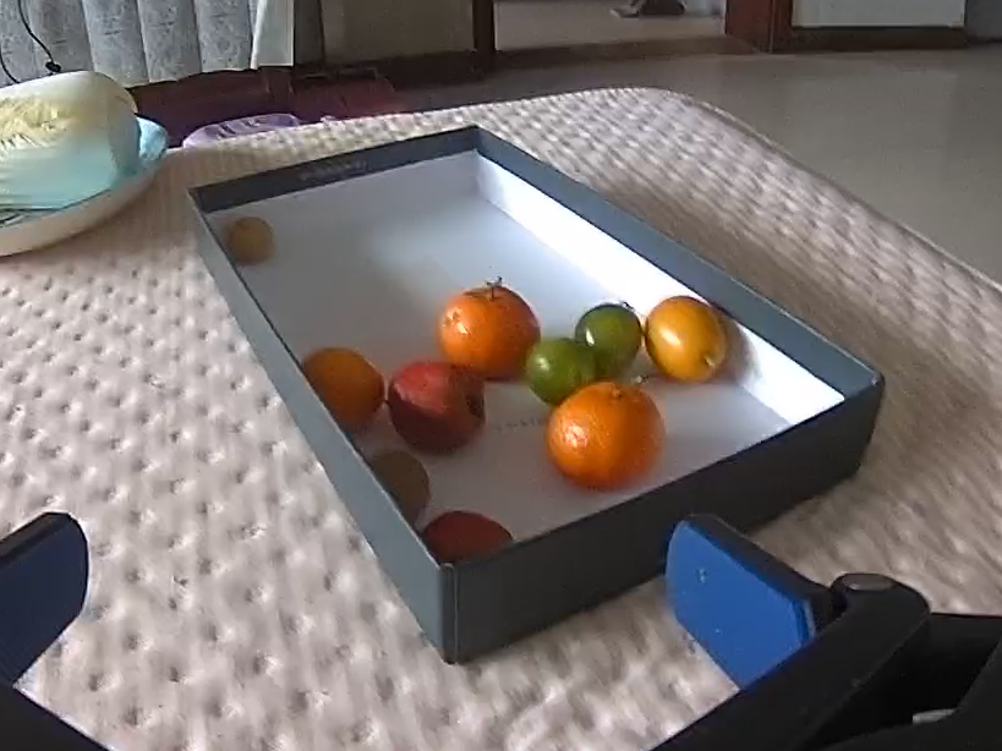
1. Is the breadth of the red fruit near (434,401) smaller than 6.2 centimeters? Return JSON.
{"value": true}
